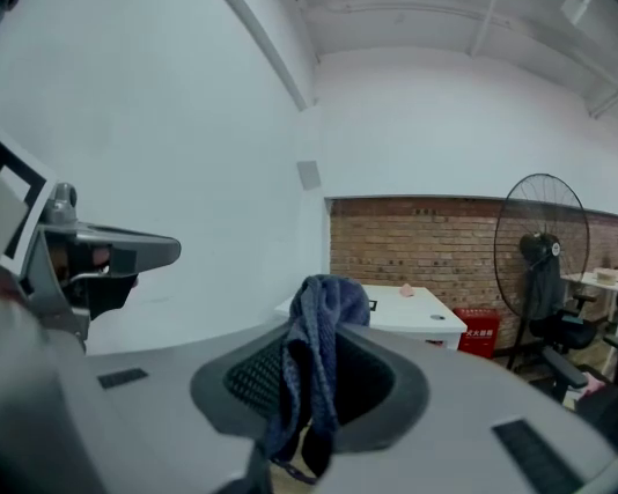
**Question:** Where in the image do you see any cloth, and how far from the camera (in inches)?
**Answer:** 317,363, 3.4 inches

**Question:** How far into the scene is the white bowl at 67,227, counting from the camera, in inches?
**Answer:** This image doesn't seem to have a white bowl in it.

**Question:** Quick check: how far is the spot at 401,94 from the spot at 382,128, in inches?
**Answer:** 17.2 inches

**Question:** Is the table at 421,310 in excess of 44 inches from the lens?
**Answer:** no

